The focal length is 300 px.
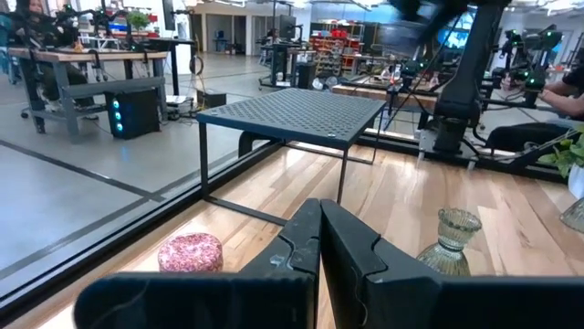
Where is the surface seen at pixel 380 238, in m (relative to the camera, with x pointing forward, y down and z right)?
(0.074, 0.017, 0.022)

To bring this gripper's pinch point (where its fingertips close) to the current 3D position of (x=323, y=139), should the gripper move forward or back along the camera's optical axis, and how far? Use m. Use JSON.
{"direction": "forward", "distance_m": 0.244}

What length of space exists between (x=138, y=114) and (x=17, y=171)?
1042mm

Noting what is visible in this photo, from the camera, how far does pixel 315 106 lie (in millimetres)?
505

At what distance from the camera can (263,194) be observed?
0.497 metres

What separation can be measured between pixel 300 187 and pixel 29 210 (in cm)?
194.1

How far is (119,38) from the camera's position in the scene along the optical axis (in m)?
2.480

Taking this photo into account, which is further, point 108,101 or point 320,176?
point 108,101

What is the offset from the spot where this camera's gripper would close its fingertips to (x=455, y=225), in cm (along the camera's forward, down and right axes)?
(16.5, 3.3, 14.0)

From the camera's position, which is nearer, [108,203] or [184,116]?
[108,203]

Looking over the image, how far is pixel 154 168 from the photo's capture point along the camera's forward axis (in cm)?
231.2

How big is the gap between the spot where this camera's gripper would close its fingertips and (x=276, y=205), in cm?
36.0

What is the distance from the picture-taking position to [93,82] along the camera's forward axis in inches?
101.13

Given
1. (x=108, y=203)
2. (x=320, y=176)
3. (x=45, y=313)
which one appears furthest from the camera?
(x=108, y=203)

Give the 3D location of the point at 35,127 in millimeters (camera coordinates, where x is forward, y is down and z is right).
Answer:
(2914, -411, -2578)

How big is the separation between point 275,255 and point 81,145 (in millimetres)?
3153

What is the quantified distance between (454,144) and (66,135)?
10.878ft

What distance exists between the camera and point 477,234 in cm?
42.9

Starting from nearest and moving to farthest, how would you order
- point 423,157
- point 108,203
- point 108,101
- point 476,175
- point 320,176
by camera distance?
point 320,176 → point 476,175 → point 423,157 → point 108,203 → point 108,101

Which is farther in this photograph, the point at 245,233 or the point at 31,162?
the point at 31,162

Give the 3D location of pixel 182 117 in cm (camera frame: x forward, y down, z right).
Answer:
(345.7, -60.1, -130.2)

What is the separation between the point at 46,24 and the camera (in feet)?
7.230

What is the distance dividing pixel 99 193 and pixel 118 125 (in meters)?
1.073

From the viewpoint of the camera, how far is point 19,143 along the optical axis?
2.523 m

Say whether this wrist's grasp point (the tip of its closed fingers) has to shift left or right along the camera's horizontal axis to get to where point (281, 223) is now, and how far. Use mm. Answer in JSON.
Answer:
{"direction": "left", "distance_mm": 28}

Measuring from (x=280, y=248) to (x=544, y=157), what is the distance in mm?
723

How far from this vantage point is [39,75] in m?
2.666
